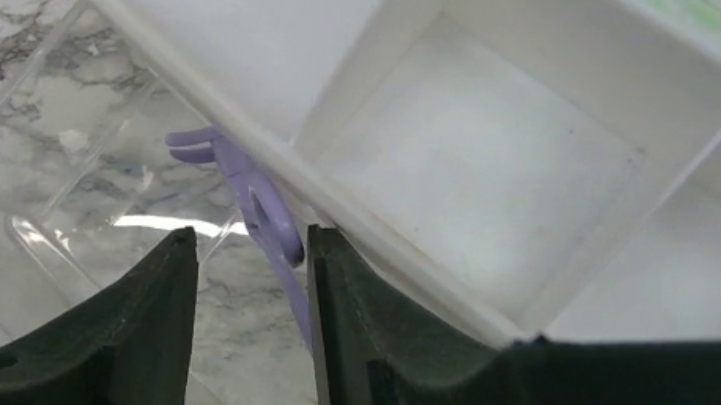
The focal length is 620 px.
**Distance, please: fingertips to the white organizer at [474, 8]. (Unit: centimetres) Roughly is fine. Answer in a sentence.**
Right now, the white organizer is 8 cm from the gripper tips.

